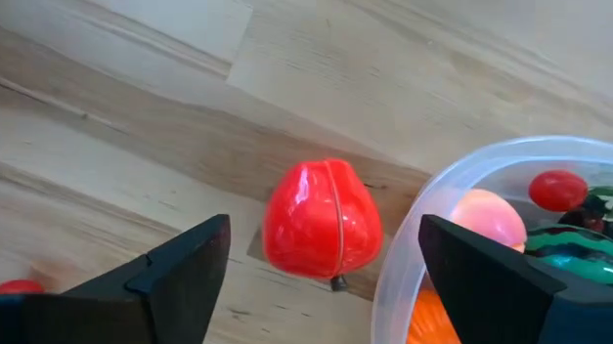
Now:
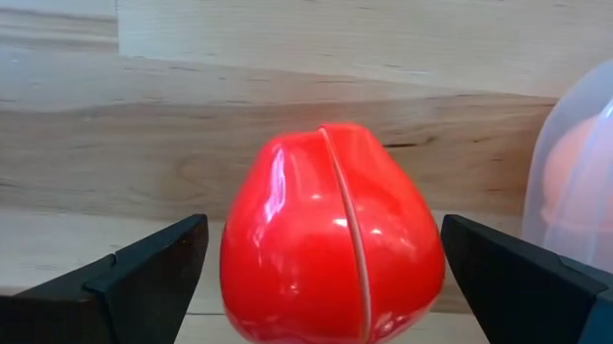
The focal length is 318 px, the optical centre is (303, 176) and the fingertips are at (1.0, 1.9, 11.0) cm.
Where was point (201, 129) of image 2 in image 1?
[257, 139]
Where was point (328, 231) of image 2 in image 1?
[326, 216]
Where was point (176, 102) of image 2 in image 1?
[248, 119]
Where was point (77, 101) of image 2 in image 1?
[190, 99]
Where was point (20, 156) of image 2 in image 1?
[139, 118]
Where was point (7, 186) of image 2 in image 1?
[122, 133]
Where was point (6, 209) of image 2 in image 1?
[116, 147]
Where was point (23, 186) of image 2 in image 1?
[132, 136]
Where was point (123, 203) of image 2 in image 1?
[192, 167]
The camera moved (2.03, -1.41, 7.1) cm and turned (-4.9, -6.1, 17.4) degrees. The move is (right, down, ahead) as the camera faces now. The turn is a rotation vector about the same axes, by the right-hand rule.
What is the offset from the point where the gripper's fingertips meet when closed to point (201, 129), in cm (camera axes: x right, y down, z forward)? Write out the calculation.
Match in image 1: (257, 139)
Lens distortion: small
Corrected for the turn = (257, 139) rotated by (4.9, 6.1, -17.4) degrees = (277, 123)
Parallax in x = 277 − 201 = 76 px
Pixels from centre = 277 − 303 = -26 px
Depth = (focal length × move right − pixels from centre × move ahead) ÷ parallax = (318 × 2.03 − (-26) × 7.1) ÷ 76 = (645.54 − (-184.6)) ÷ 76 = 830.14 ÷ 76 = 10.9 cm
Right of the camera = (x − centre x) × depth ÷ focal length = (201 − 303) × 10.9 ÷ 318 = -3.5 cm
Down from the camera = (y − centre y) × depth ÷ focal length = (129 − 176) × 10.9 ÷ 318 = -1.6 cm
Offset = (right, down, depth) − fingertips = (-3.5, -1.6, 10.9) − (1.0, 1.9, 11.0) = (-4.5, -3.5, -0.1) cm
If I closed now, would that point be between the fingertips? no
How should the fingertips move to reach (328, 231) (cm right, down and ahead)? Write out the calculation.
Match in image 1: (326, 216)
Lens distortion: small
Corrected for the turn = (326, 216) rotated by (4.9, 6.1, -17.4) degrees = (367, 175)
Parallax in y = 175 − 231 = -56 px
Pixels from centre = 175 − 176 = -1 px
Depth = (focal length × move down − pixels from centre × move ahead) ÷ parallax = (318 × (-1.41) − (-1) × 7.1) ÷ (-56) = (-448.38 − (-7.1)) ÷ (-56) = -441.28 ÷ (-56) = 7.9 cm
Right of the camera = (x − centre x) × depth ÷ focal length = (328 − 303) × 7.9 ÷ 318 = 0.6 cm
Down from the camera = (y − centre y) × depth ÷ focal length = (231 − 176) × 7.9 ÷ 318 = 1.4 cm
Offset = (right, down, depth) − fingertips = (0.6, 1.4, 7.9) − (1.0, 1.9, 11.0) = (-0.4, -0.5, -3.1) cm
If I closed now, would that point be between the fingertips? maybe
